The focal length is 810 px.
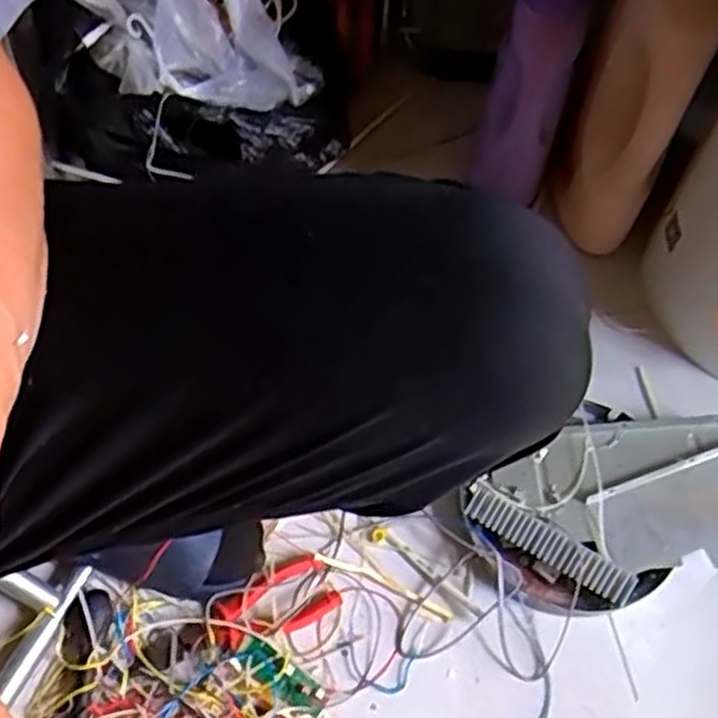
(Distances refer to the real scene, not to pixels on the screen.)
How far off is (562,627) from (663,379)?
0.952ft

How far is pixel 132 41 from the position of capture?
0.806 meters

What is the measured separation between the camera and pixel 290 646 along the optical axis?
26.84 inches

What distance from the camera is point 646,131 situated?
825 millimetres

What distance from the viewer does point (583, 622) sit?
0.707 m

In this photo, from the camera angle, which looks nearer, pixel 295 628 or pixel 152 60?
pixel 295 628

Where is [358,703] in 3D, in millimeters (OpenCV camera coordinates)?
(-1, 284, 669)

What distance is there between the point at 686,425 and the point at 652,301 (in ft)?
0.505

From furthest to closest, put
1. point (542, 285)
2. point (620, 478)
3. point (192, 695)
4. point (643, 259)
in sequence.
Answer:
point (643, 259) → point (620, 478) → point (192, 695) → point (542, 285)

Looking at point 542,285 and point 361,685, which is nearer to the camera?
point 542,285

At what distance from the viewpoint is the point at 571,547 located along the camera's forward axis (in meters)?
0.723

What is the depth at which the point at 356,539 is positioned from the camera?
2.427ft

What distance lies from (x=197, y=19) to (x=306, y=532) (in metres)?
0.491

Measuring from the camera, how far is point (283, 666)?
668mm

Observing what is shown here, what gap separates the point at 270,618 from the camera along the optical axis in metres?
0.688

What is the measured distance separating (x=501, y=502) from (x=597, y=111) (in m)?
0.437

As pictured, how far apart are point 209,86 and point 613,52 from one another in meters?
0.389

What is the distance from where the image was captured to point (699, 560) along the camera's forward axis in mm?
719

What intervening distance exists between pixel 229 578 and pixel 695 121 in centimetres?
74.8

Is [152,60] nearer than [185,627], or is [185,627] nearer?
[185,627]

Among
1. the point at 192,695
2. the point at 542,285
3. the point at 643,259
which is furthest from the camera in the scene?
the point at 643,259

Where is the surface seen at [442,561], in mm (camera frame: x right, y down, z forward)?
(74, 181, 724)

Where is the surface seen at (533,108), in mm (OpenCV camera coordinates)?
(176, -253, 821)
